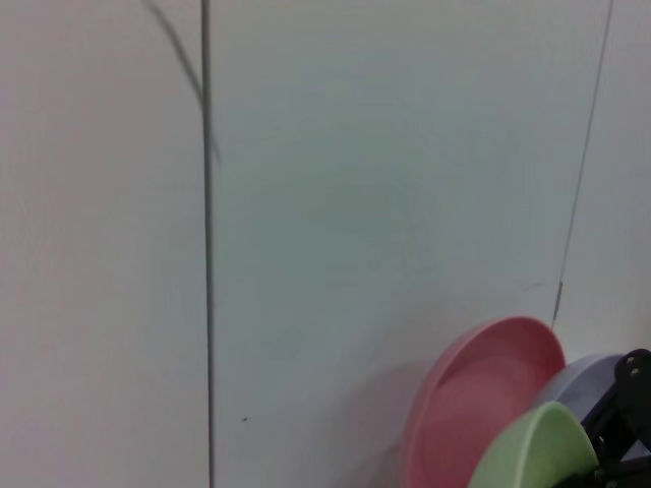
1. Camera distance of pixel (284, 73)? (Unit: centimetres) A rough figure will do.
roughly 37 cm
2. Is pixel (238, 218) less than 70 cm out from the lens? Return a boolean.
true
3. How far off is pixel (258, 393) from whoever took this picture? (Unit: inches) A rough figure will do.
roughly 17 in
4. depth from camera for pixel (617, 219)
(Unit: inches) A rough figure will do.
roughly 25 in
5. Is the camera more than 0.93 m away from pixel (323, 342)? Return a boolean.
false
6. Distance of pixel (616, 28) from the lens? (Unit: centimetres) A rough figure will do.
roughly 55 cm
